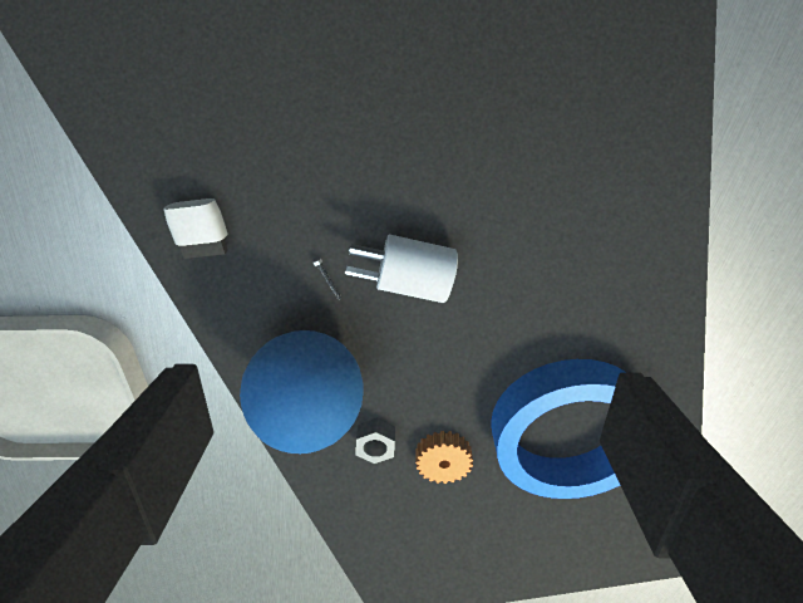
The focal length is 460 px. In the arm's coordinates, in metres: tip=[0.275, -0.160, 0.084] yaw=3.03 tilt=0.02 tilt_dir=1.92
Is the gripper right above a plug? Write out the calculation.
Plug: at (410, 268)
Spot straight below the gripper: (406, 210)
Offset right in the picture ~ 0.002 m
Offset up in the picture ~ -0.022 m
Picture right, in the arm's axes = (cos(yaw), sin(yaw)) = (cos(3.03), sin(3.03)) = (-0.994, 0.111)
Picture up, in the arm's axes = (-sin(yaw), cos(yaw)) = (-0.111, -0.994)
Move = offset right * picture right + offset up * picture up = 0.002 * (-0.994, 0.111) + (-0.022) * (-0.111, -0.994) = (0.000, 0.022) m
Target = tip + move = (0.275, -0.160) + (0.000, 0.022) = (0.275, -0.138) m
Distance to move = sqrt(0.000**2 + 0.022**2) = 0.022 m
Lined up (within 0.02 m)? 0.022 >= 0.02, so no
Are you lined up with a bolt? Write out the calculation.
Bolt: at (326, 277)
Spot straight below the gripper: (406, 210)
Offset right in the picture ~ -0.044 m
Offset up in the picture ~ -0.038 m
Picture right, in the arm's axes = (cos(yaw), sin(yaw)) = (cos(3.03), sin(3.03)) = (-0.994, 0.111)
Picture up, in the arm's axes = (-sin(yaw), cos(yaw)) = (-0.111, -0.994)
Move = offset right * picture right + offset up * picture up = -0.044 * (-0.994, 0.111) + (-0.038) * (-0.111, -0.994) = (0.048, 0.033) m
Target = tip + move = (0.275, -0.160) + (0.048, 0.033) = (0.323, -0.127) m
Distance to move = sqrt(0.048**2 + 0.033**2) = 0.058 m
Lined up (within 0.02 m)? 0.058 >= 0.02, so no
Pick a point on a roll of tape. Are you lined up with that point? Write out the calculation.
Roll of tape: at (533, 402)
Spot straight below the gripper: (406, 210)
Offset right in the picture ~ 0.077 m
Offset up in the picture ~ -0.109 m
Picture right, in the arm's axes = (cos(yaw), sin(yaw)) = (cos(3.03), sin(3.03)) = (-0.994, 0.111)
Picture up, in the arm's axes = (-sin(yaw), cos(yaw)) = (-0.111, -0.994)
Move = offset right * picture right + offset up * picture up = 0.077 * (-0.994, 0.111) + (-0.109) * (-0.111, -0.994) = (-0.064, 0.117) m
Target = tip + move = (0.275, -0.160) + (-0.064, 0.117) = (0.211, -0.043) m
Distance to move = sqrt((-0.064)**2 + 0.117**2) = 0.133 m
Lined up (within 0.02 m)? 0.133 >= 0.02, so no
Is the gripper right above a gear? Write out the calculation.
Gear: at (443, 457)
Spot straight below the gripper: (406, 210)
Offset right in the picture ~ 0.027 m
Offset up in the picture ~ -0.171 m
Picture right, in the arm's axes = (cos(yaw), sin(yaw)) = (cos(3.03), sin(3.03)) = (-0.994, 0.111)
Picture up, in the arm's axes = (-sin(yaw), cos(yaw)) = (-0.111, -0.994)
Move = offset right * picture right + offset up * picture up = 0.027 * (-0.994, 0.111) + (-0.171) * (-0.111, -0.994) = (-0.008, 0.173) m
Target = tip + move = (0.275, -0.160) + (-0.008, 0.173) = (0.267, 0.013) m
Distance to move = sqrt((-0.008)**2 + 0.173**2) = 0.173 m
Lined up (within 0.02 m)? 0.173 >= 0.02, so no
